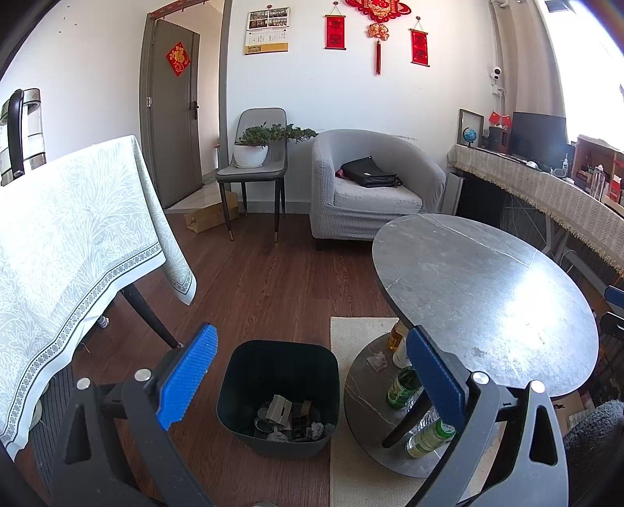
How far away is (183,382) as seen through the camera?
75 millimetres

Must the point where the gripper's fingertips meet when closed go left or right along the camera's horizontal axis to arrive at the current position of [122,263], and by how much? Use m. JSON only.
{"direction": "left", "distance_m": 0.363}

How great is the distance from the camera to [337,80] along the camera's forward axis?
1316mm

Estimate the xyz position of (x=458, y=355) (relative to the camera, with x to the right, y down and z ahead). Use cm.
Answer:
(14.4, 9.4, 18.7)

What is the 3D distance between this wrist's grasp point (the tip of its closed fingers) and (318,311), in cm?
85.6

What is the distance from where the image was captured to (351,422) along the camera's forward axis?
45.9 centimetres

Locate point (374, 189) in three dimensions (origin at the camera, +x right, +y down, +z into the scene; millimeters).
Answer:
(347, -374, 1226)

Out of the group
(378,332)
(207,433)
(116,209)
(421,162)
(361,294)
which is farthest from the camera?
(421,162)

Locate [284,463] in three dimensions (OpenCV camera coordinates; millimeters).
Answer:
(-67, 535, 451)

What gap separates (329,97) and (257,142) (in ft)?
2.195

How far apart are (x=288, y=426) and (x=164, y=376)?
0.628 metres

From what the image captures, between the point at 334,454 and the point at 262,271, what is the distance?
0.908 metres

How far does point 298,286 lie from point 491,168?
134.1 centimetres

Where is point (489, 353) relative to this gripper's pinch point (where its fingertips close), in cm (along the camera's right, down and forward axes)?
(18.6, 6.3, 5.2)

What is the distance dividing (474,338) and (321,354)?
34.3cm

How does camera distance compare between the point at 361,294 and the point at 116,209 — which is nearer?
the point at 116,209

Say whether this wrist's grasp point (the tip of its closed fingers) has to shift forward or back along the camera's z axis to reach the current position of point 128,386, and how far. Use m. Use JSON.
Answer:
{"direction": "back", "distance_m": 0.074}

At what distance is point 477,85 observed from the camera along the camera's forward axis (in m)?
1.155

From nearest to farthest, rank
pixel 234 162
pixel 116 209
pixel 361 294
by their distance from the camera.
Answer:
1. pixel 116 209
2. pixel 361 294
3. pixel 234 162

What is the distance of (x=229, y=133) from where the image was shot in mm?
1553

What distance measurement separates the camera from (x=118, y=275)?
0.357m

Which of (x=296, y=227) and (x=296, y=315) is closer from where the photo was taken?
(x=296, y=315)

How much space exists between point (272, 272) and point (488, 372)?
43.03 inches

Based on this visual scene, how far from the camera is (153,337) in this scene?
2.544 ft

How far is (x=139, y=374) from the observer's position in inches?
2.54

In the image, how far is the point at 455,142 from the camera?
145.2cm

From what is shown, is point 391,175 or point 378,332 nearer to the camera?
point 378,332
